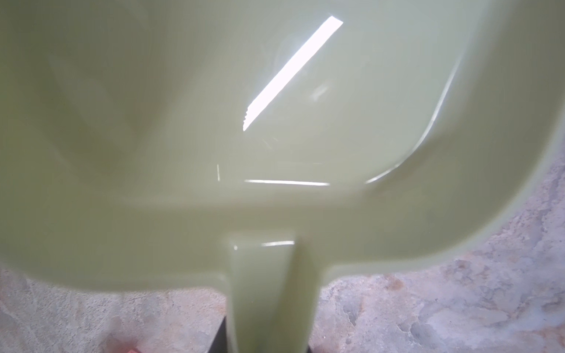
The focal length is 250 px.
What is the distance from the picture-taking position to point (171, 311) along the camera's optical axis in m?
0.204

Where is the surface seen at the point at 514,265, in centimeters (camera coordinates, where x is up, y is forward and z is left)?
(-5.7, 18.9, -15.8)

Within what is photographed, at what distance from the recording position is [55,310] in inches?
8.24

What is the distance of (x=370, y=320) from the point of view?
0.201m

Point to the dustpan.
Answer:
(257, 102)

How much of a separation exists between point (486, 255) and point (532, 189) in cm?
4.8

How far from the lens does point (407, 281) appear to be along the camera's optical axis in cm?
19.3

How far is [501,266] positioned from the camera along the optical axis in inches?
7.45

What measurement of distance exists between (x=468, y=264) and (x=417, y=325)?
5.7 centimetres

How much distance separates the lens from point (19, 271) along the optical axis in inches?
4.33

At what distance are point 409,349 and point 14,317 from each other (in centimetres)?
36.8

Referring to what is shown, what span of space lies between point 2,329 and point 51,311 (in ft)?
0.237

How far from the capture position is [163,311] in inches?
8.05

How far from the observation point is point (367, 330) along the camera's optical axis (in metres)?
0.203

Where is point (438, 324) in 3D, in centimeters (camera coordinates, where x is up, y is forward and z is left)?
(-10.6, 20.0, -11.7)
